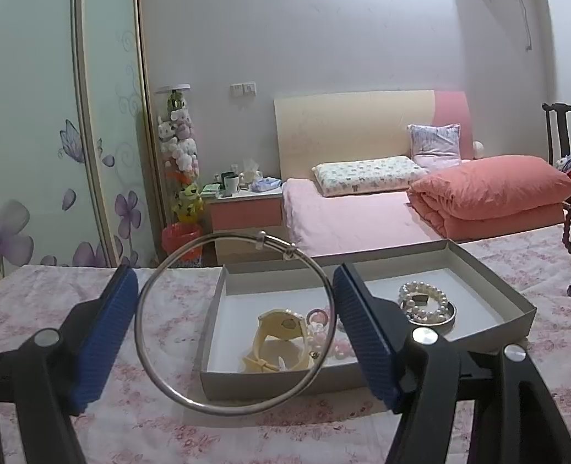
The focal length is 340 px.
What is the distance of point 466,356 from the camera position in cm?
7.7

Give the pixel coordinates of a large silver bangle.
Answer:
[150,355]

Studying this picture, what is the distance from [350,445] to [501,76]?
116.88 inches

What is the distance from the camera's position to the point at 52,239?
3.602 feet

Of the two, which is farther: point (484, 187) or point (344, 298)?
point (484, 187)

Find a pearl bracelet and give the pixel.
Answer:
(425,303)

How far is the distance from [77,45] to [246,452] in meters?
1.683

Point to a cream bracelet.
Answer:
(282, 339)

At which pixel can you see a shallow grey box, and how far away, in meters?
(486, 284), 0.361 meters

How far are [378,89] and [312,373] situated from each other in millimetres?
2398

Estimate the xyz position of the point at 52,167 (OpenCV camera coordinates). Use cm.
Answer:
(-92.5, -23.4, 109.9)

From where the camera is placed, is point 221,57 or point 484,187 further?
point 221,57

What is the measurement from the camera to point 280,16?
6.503 ft

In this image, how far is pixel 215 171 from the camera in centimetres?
230.6

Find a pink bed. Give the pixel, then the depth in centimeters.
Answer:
(376,207), 167.9 centimeters

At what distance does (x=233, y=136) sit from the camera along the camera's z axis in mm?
2236

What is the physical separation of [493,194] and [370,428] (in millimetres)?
1207

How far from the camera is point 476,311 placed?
34.2 cm

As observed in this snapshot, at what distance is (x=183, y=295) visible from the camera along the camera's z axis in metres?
0.438

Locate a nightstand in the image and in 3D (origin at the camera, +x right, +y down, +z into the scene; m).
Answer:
[244,212], at (-0.251, -0.117, 2.052)

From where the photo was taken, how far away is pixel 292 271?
0.447 metres

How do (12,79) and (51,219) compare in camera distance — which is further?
(51,219)

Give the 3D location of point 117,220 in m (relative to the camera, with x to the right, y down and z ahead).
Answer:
(-0.889, -0.042, 1.649)
